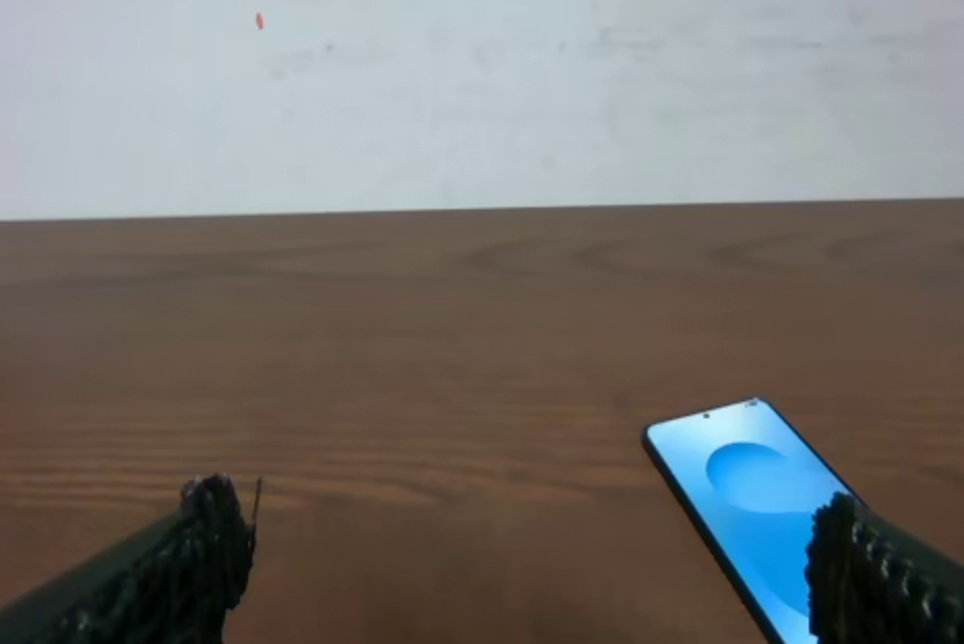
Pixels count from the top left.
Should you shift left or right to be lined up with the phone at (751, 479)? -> Right
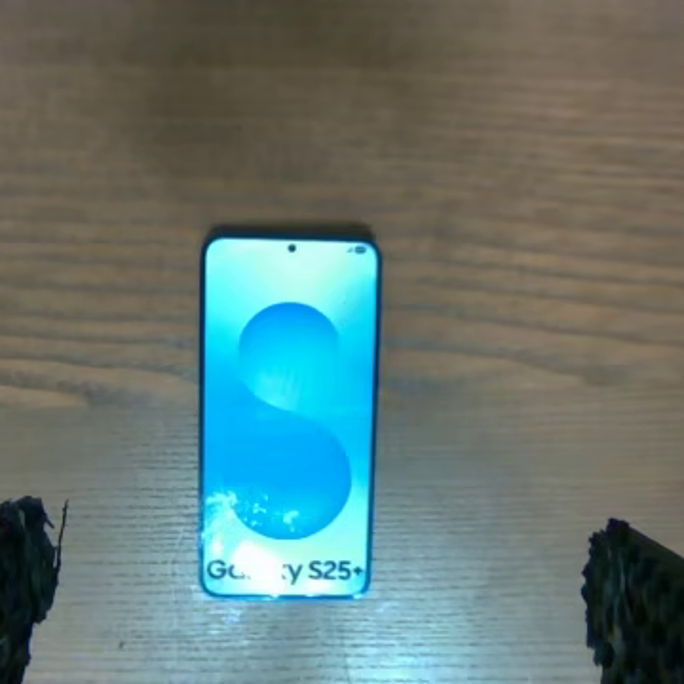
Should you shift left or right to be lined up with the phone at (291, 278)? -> Left
